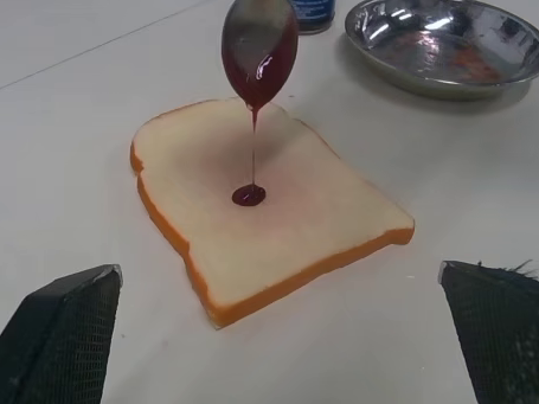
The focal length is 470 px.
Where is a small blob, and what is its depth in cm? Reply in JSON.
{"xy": [248, 197], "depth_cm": 22.8}
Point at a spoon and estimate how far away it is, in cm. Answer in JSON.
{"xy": [260, 39], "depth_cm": 16.3}
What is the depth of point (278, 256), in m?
0.204
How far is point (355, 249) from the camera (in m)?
0.210
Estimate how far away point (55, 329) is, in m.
0.068
